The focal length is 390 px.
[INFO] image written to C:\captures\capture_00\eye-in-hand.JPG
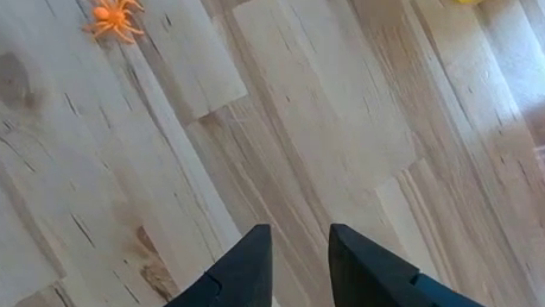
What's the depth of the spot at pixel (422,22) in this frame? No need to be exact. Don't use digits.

Twenty-seven centimetres.

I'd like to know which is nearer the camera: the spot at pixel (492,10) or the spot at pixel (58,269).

The spot at pixel (58,269).

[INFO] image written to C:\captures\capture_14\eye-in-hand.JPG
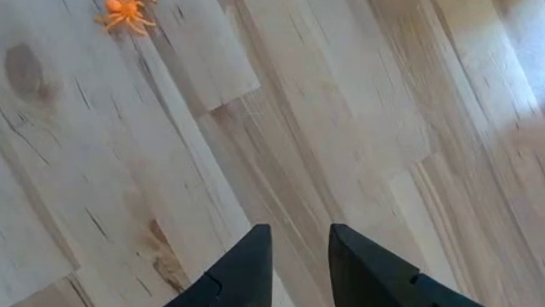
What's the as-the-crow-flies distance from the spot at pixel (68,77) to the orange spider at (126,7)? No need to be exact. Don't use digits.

Five centimetres.

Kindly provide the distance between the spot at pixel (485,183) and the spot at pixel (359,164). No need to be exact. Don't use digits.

Nine centimetres.

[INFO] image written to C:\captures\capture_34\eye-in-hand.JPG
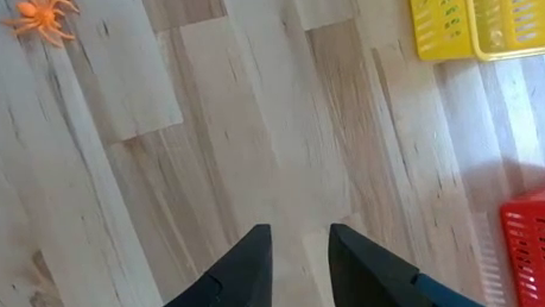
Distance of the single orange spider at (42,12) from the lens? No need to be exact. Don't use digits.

Nineteen centimetres.

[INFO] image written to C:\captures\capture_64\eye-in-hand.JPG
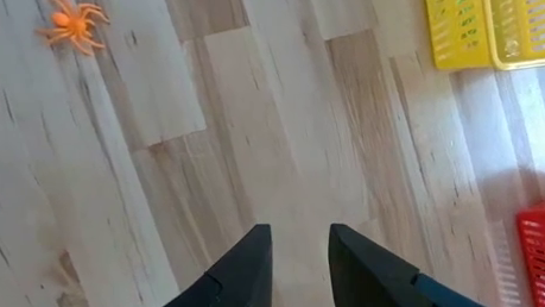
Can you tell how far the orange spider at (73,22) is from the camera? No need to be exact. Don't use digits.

Twenty centimetres.

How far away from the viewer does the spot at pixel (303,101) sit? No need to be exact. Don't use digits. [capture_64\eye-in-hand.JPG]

Twenty-four centimetres.

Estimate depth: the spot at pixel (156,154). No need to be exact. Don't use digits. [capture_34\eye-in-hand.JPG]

Twenty-one centimetres.

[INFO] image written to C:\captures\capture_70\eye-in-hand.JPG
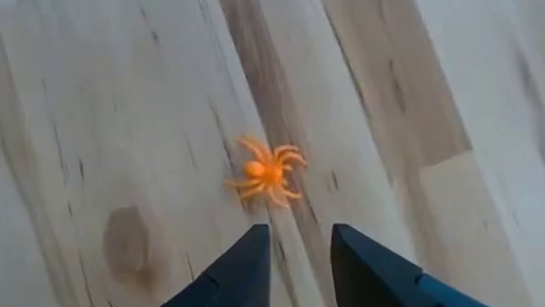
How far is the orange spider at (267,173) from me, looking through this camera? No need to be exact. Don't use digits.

Sixteen centimetres.

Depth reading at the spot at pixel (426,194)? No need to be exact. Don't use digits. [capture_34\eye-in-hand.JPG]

Twenty-seven centimetres.

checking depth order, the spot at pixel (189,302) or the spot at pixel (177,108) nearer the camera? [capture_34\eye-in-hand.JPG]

The spot at pixel (189,302).

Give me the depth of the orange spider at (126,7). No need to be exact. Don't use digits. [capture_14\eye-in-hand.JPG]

Twenty-one centimetres.

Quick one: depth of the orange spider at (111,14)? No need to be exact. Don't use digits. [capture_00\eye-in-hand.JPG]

Twenty-one centimetres.

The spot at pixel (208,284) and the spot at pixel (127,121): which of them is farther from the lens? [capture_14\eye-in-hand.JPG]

The spot at pixel (127,121).

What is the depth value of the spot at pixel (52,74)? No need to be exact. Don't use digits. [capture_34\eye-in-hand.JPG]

Nineteen centimetres.

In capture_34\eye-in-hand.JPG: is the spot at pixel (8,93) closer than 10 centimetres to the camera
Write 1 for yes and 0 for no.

0

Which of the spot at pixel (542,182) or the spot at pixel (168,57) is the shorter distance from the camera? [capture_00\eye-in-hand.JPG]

The spot at pixel (168,57).

